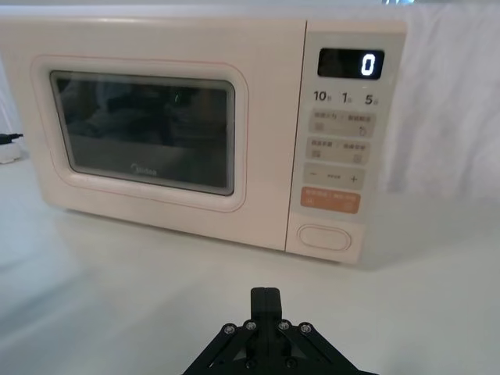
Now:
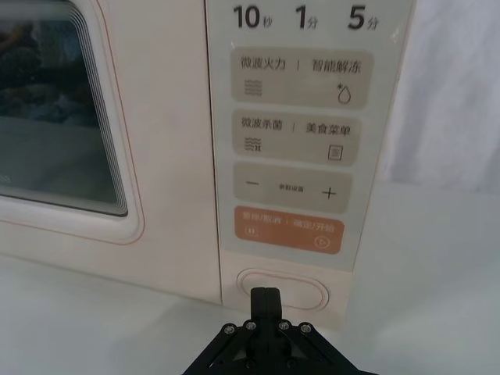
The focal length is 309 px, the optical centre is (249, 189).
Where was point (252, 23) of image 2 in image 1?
[322, 98]
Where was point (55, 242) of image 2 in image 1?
[178, 213]
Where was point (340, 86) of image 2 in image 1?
[360, 127]
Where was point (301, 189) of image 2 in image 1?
[339, 177]
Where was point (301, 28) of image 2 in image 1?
[344, 102]
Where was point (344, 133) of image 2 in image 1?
[362, 148]
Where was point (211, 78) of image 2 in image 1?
[298, 121]
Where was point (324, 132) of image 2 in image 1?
[352, 148]
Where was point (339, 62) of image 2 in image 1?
[360, 117]
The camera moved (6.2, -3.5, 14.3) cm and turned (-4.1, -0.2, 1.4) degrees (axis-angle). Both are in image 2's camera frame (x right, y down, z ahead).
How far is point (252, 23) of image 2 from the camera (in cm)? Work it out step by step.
Match in image 1: (322, 98)
Lens distortion: small
Corrected for the turn = (322, 98) rotated by (4.1, 0.2, -1.4) degrees = (322, 71)
Parallax in x = 322 - 252 = 70 px
Pixels from centre = 322 - 249 = 73 px
Depth = (focal length * move right - pixels from centre * move ahead) / parallax = (309 * 6.2 - 73 * 14.3) / 70 = (1915.8 - 1043.9) / 70 = 871.9 / 70 = 12.5 cm
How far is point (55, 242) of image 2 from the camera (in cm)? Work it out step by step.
Match in image 1: (178, 213)
Lens distortion: small
Corrected for the turn = (178, 213) rotated by (4.1, 0.2, -1.4) degrees = (180, 193)
Parallax in x = 180 - 55 = 125 px
Pixels from centre = 180 - 249 = -69 px
Depth = (focal length * move right - pixels from centre * move ahead) / parallax = (309 * 6.2 - (-69) * 14.3) / 125 = (1915.8 - (-986.7)) / 125 = 2902.5 / 125 = 23.2 cm
